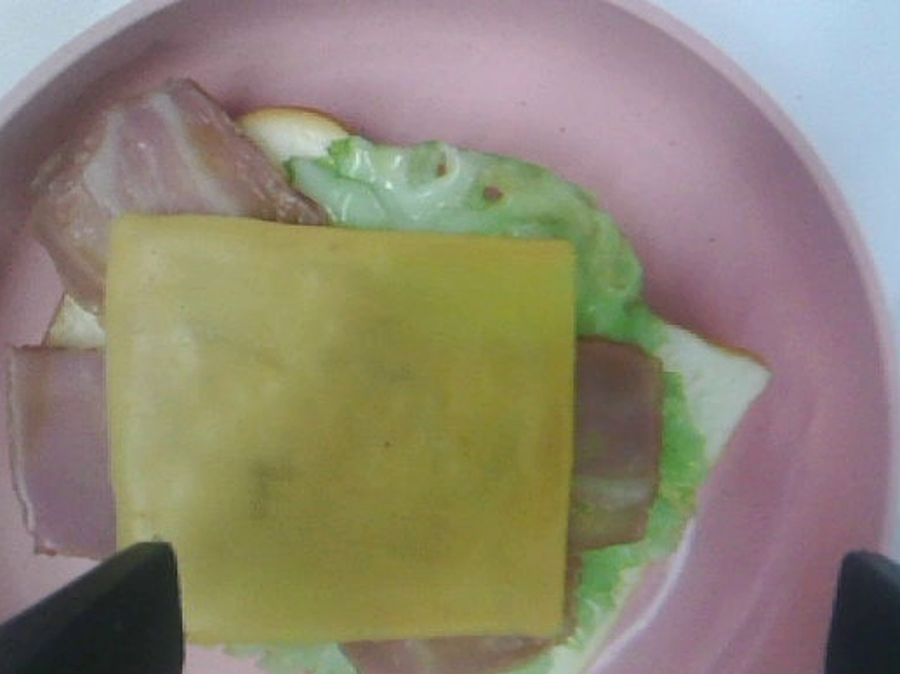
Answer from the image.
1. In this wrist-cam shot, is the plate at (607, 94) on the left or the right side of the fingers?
Right.
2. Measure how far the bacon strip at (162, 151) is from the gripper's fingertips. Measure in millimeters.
104mm.
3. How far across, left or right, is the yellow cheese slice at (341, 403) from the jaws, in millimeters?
30mm left.
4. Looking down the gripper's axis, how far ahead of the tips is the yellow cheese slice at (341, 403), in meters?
0.045m.
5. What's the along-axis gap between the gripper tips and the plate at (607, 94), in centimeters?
9.6cm.
